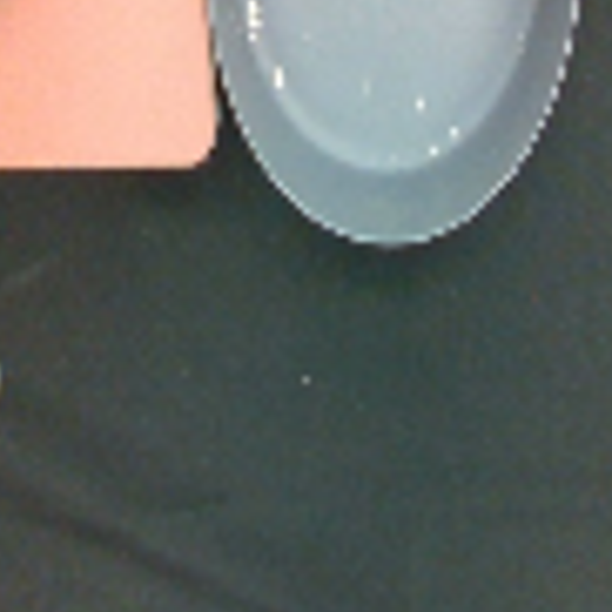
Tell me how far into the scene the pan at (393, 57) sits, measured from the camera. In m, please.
Around 0.304 m

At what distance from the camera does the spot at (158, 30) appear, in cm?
Around 29.5 cm

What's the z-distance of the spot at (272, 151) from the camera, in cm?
Around 29.5 cm

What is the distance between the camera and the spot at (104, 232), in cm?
Around 33.0 cm

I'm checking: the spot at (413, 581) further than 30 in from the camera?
No

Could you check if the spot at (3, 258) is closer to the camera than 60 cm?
Yes

